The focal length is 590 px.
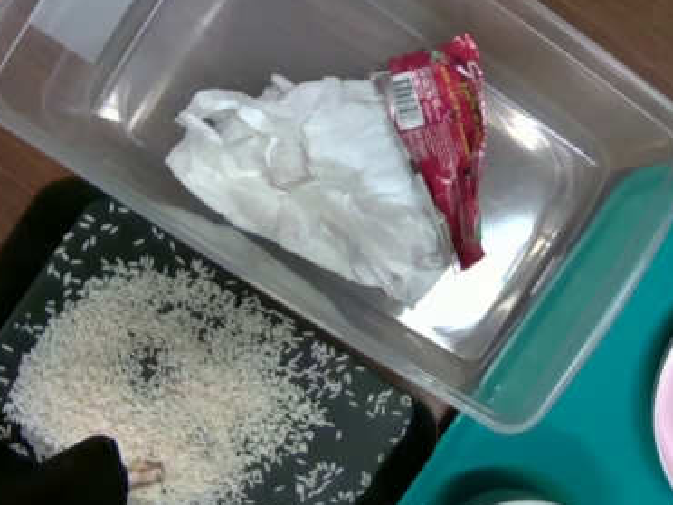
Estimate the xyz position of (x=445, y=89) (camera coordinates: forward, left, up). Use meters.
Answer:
(0.341, -0.065, 0.095)

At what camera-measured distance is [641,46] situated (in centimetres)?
37.7

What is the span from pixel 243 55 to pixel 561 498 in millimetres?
361

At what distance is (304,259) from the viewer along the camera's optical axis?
373 millimetres

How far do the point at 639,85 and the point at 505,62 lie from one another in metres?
0.102

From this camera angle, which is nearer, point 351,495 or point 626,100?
point 626,100

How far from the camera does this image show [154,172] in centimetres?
37.6

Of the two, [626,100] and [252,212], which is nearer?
[626,100]

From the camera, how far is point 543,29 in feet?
0.926

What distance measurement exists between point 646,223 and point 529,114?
0.122m

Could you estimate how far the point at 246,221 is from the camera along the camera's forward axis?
1.166ft

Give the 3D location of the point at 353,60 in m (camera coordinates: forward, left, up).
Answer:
(0.378, -0.012, 0.122)

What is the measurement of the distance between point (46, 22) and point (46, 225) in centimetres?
12.8

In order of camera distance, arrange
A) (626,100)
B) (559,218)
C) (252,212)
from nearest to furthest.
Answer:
1. (626,100)
2. (252,212)
3. (559,218)

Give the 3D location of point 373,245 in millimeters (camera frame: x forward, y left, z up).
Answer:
(347, -23, 4)

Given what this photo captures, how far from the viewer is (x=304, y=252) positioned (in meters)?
0.357

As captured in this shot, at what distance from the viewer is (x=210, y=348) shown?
0.386m

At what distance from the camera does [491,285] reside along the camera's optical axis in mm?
379

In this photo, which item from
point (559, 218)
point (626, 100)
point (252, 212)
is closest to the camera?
point (626, 100)

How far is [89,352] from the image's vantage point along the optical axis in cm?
38.8

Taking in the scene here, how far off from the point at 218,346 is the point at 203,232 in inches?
3.27

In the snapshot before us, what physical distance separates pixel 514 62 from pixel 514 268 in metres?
0.130

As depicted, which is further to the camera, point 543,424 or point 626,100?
point 543,424
